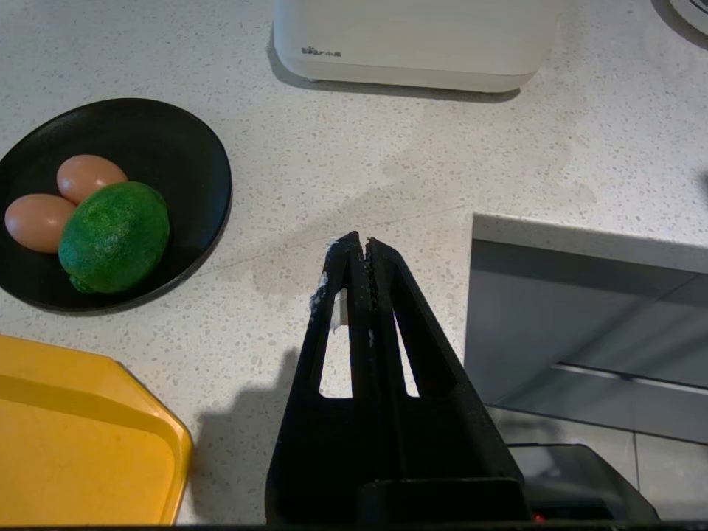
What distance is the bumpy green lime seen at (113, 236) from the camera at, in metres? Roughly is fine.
~0.31 metres.
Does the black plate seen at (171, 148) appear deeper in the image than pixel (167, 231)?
Yes.
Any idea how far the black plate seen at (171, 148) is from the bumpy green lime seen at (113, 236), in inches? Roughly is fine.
~5 inches.
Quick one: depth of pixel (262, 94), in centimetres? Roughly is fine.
~45 centimetres.
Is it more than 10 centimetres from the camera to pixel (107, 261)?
Yes.
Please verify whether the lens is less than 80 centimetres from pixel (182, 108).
Yes.
